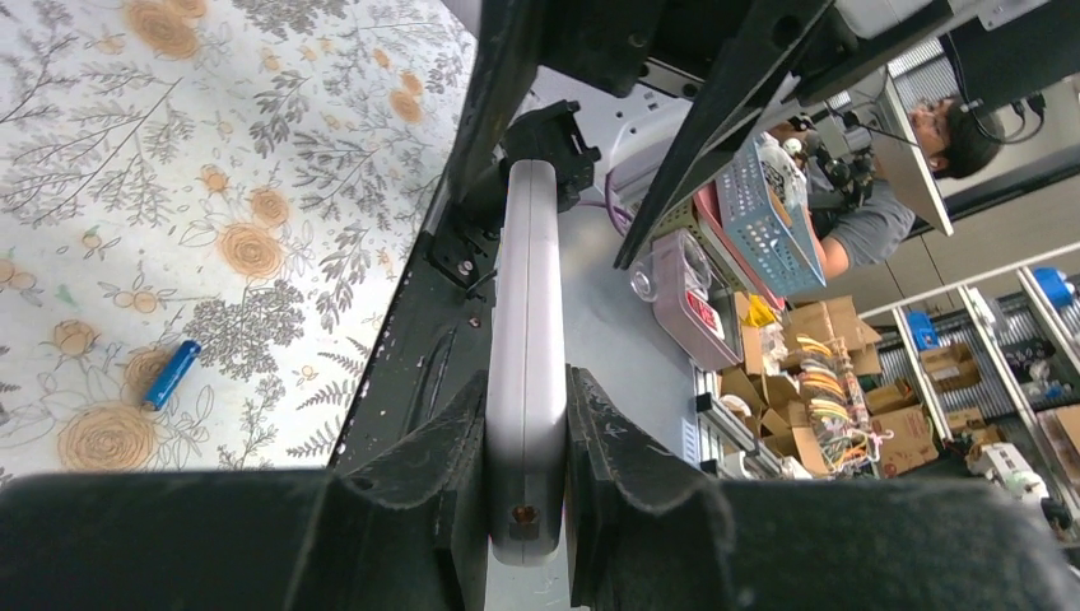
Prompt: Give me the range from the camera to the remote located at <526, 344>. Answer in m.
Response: Its depth is about 0.121m.

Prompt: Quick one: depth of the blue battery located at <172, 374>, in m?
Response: Roughly 0.300m from the viewpoint.

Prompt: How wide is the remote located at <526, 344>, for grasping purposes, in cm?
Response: Close to 1.6cm.

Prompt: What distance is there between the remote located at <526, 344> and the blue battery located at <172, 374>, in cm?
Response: Straight line: 27.1cm.

